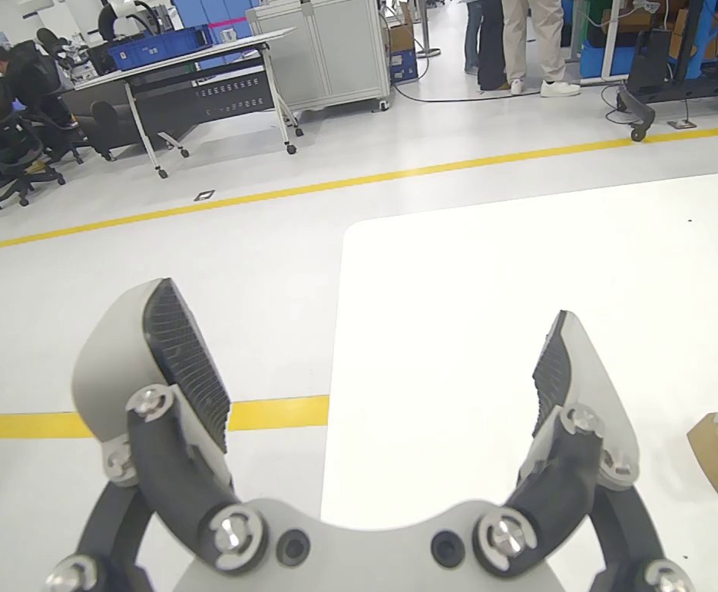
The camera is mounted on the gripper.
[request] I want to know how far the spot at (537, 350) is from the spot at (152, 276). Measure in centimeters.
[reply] 199.3 cm
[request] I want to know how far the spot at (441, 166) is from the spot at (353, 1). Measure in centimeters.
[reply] 152.5 cm
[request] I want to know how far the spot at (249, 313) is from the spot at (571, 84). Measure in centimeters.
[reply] 274.5 cm
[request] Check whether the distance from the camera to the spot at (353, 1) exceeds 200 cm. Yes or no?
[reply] yes
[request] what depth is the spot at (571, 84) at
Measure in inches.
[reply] Roughly 99.4 in.
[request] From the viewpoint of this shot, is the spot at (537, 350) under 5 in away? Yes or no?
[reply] no
